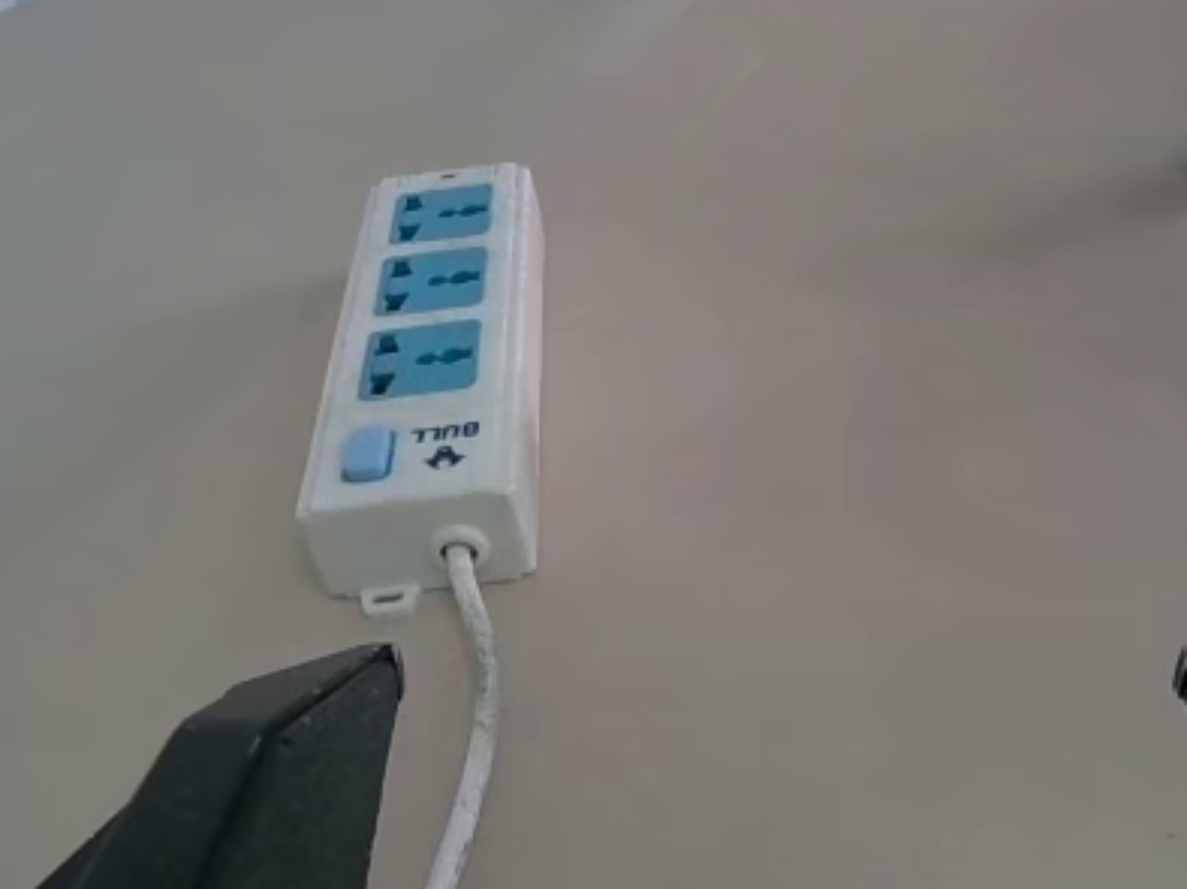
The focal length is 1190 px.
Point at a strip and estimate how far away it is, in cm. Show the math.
Pixel: (432, 372)
Edge pixels: (326, 384), (537, 389)
Span in the image = √((537 - 326)² + (389 - 384)²) = 211 px
Real span ≈ 5.7 cm
Depth = focal length · real span / span in the image = 1190 · 5.7 / 211 = 32.1 cm
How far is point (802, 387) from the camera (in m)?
0.356
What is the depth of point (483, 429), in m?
0.303
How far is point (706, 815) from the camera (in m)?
0.259
